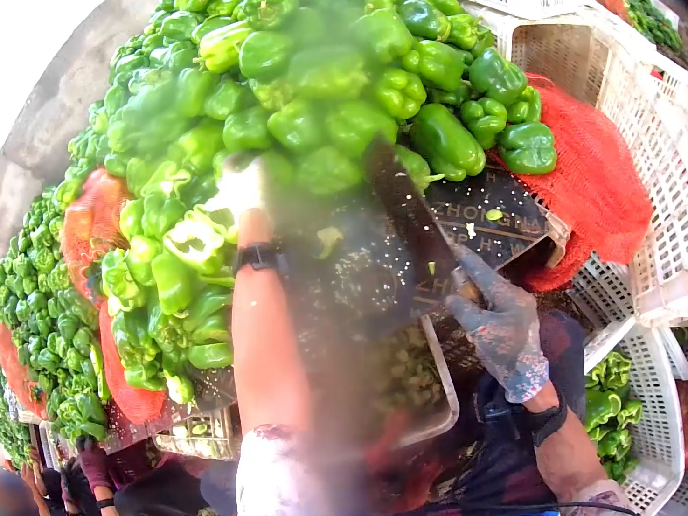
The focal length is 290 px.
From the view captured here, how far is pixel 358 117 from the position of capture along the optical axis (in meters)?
0.381

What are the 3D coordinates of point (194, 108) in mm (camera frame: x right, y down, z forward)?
(-264, -275, 415)

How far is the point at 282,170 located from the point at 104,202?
0.508 metres

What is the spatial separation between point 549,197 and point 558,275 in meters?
0.155

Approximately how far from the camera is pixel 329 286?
433 millimetres

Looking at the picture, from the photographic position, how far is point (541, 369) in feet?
0.672

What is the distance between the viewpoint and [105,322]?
50.9cm

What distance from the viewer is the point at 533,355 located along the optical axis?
0.680ft

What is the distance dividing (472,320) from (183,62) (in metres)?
0.684

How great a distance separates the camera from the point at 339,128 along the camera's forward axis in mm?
390

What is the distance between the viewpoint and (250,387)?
0.223 m

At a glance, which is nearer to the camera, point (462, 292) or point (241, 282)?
point (462, 292)

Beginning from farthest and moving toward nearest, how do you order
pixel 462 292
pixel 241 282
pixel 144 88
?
pixel 144 88 > pixel 241 282 > pixel 462 292

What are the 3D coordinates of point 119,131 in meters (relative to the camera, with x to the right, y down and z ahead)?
(-0.527, -0.313, 0.476)

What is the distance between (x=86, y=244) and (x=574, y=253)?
106.5 centimetres

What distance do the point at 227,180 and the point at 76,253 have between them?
20.94 inches

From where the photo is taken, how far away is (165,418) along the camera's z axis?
1.515 ft

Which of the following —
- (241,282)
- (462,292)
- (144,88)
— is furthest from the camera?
(144,88)

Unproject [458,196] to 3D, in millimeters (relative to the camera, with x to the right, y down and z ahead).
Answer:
(184, -99, 427)

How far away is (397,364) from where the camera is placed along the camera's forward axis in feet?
2.075

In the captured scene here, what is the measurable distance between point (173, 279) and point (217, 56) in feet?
1.265

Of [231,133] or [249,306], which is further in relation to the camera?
[231,133]

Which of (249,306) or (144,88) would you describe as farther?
(144,88)
